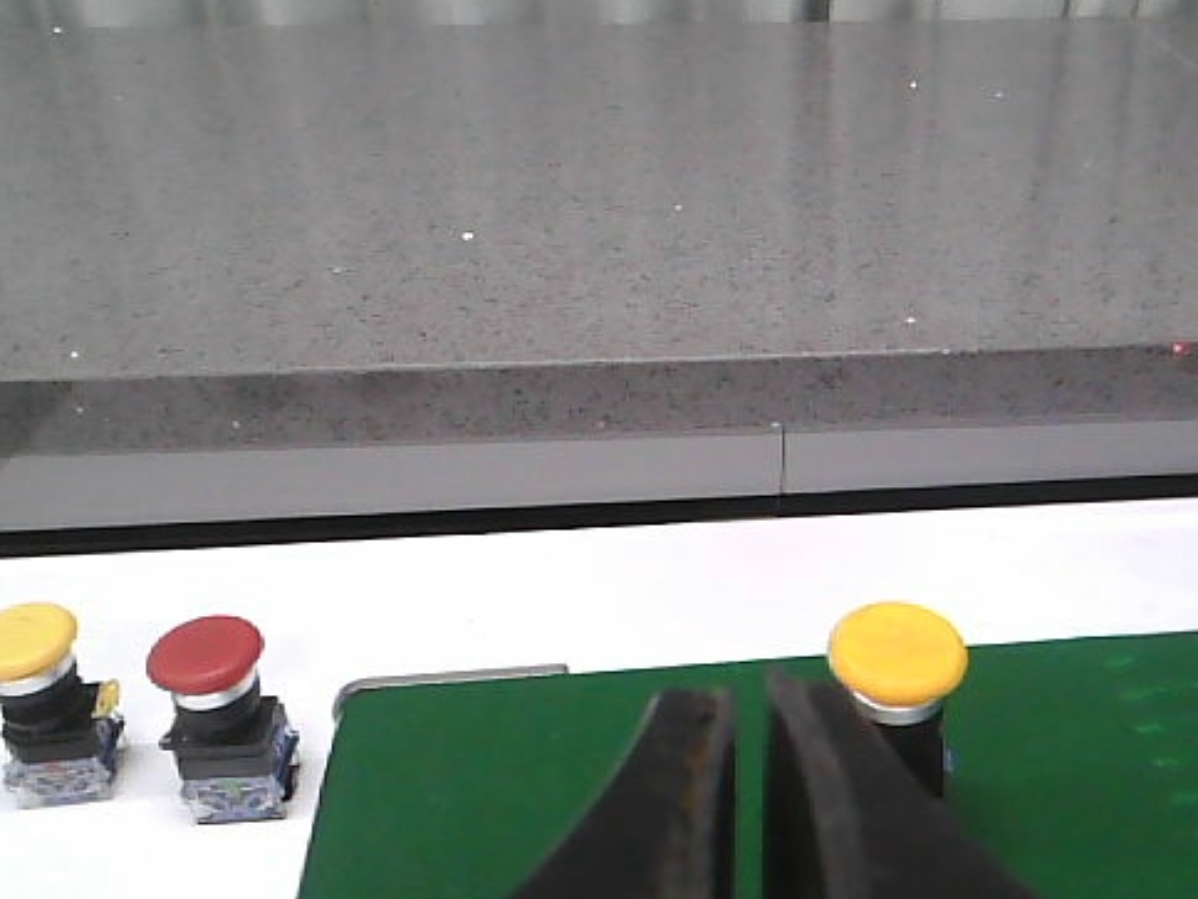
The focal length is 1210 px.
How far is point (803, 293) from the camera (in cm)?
62.8
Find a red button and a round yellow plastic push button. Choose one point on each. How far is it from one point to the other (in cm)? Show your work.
Red button: pixel (201, 657), depth ≈ 42.8 cm
Round yellow plastic push button: pixel (18, 640), depth ≈ 43.7 cm
Gap in the image plane ≈ 6.9 cm
Depth gap = 43.7 − 42.8 = 0.9 cm
Straight-line distance = √(gap in the image plane² + depth gap²) = √(6.9² + 0.9²) = 7.0 cm
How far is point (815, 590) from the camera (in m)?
0.578
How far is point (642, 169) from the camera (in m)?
0.782
